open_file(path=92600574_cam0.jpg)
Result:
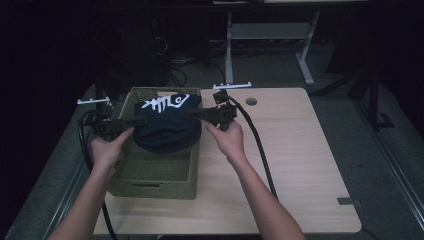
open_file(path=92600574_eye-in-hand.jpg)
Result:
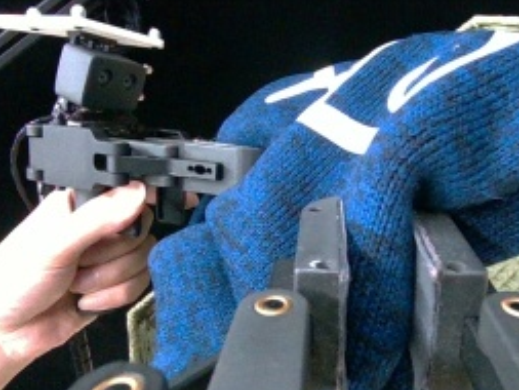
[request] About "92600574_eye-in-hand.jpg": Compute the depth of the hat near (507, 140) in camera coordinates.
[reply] 0.080 meters.
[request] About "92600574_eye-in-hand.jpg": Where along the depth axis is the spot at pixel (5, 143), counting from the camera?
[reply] 0.903 meters.
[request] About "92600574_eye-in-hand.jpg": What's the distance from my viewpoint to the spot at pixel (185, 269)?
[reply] 0.143 meters.
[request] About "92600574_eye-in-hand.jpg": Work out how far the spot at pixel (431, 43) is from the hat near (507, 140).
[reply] 0.055 meters.
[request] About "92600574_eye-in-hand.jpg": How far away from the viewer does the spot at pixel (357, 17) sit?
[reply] 0.981 meters.
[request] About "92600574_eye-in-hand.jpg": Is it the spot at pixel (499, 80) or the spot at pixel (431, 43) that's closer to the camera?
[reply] The spot at pixel (499, 80).
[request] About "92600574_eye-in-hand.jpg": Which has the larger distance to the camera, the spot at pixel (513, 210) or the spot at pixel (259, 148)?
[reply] The spot at pixel (259, 148).
